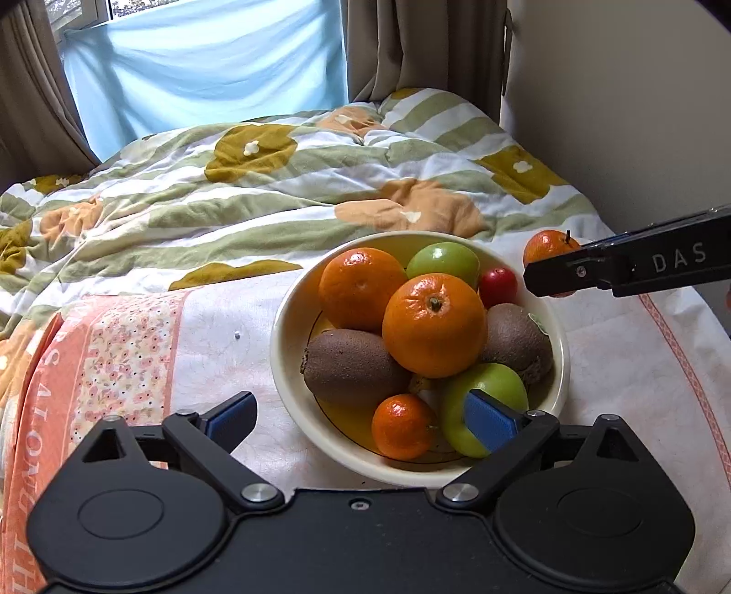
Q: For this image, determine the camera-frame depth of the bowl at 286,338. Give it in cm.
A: I'd estimate 22.1 centimetres.
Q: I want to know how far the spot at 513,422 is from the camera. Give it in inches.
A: 3.9 inches.
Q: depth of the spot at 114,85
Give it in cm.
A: 87.6 centimetres from the camera.
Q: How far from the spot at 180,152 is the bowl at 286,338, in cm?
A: ~94.2 centimetres
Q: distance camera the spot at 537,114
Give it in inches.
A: Roughly 36.8 inches.
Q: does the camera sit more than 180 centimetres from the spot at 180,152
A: Nope
